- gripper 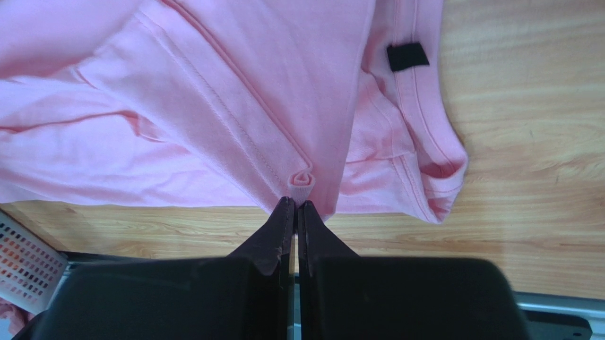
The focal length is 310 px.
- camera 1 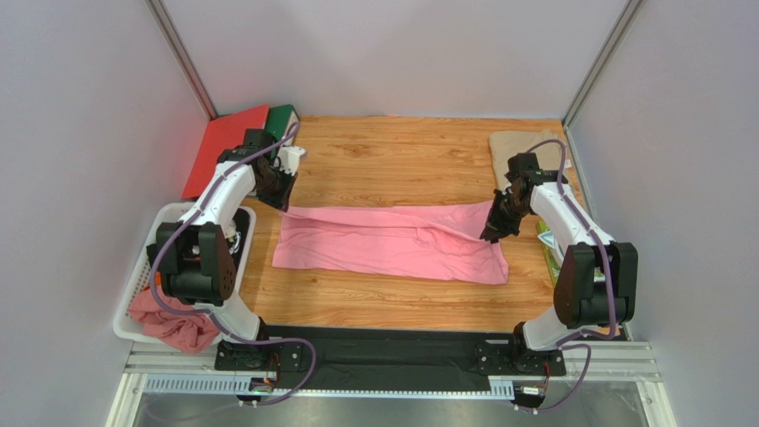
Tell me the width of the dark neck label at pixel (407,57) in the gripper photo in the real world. Around 0.5 inches, I'd say.
